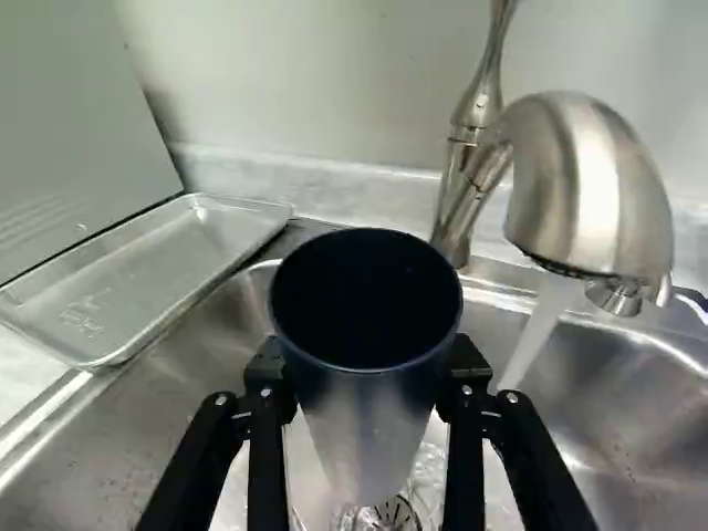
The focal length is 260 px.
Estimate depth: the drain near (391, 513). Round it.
33 centimeters
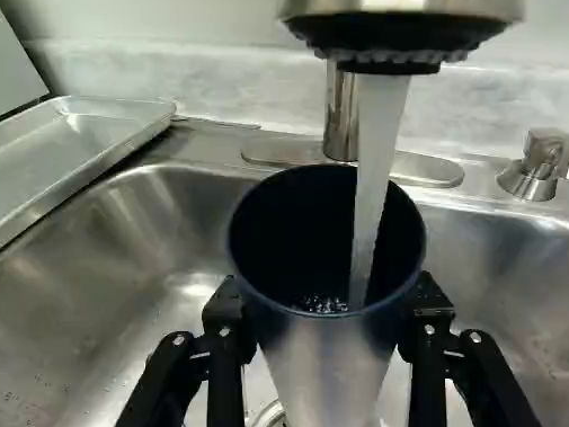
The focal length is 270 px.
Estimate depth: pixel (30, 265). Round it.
28 centimeters
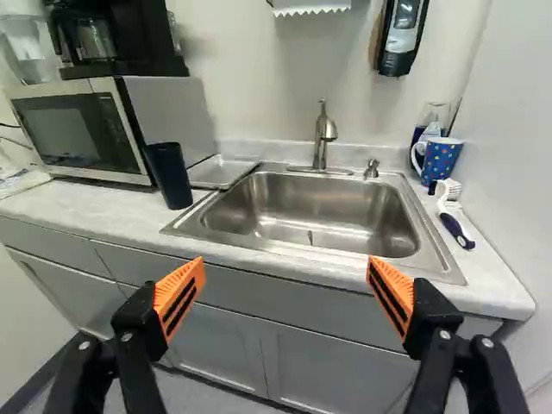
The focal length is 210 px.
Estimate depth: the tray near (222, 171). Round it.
80 centimeters
